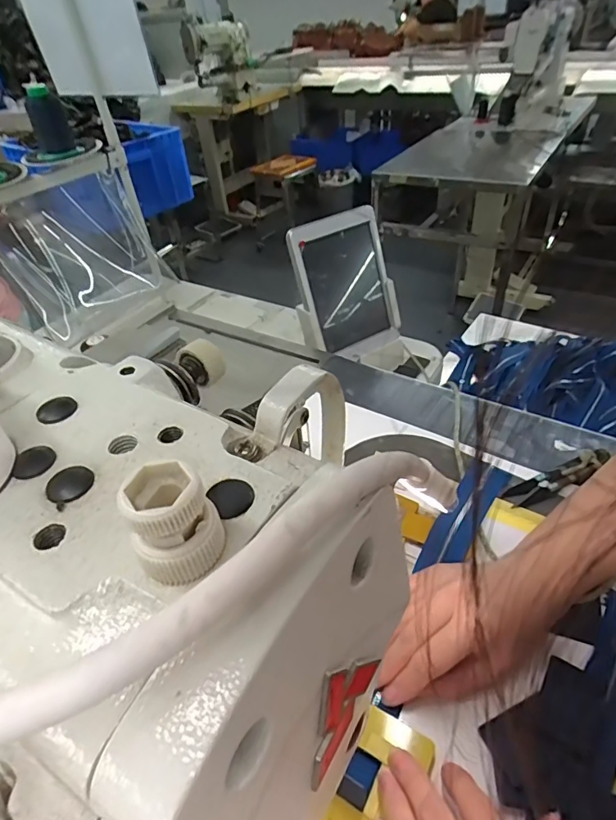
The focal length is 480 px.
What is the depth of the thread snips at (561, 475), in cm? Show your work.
Endpoints: (508, 501), (609, 453)
Actual size ~ 10.3 cm
Size in pixels = sqrt((609 - 508)**2 + (501 - 453)**2) = 112 px
Depth = focal length * actual size / size in pixels = 480 * 10.3 / 112 = 44.1 cm
